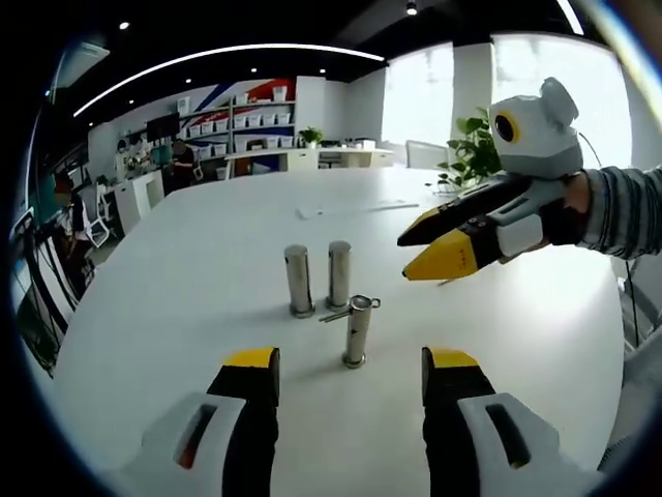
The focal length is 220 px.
### I need to know: is point (253, 99) nearer the camera than point (214, 390) is? Write 1 for yes and 0 for no.
0

### Find the distance between the leafy plant @ (470, 156) and point (209, 193). A rough figure will do. Tell me briefly.
Around 942 millimetres, point to point.

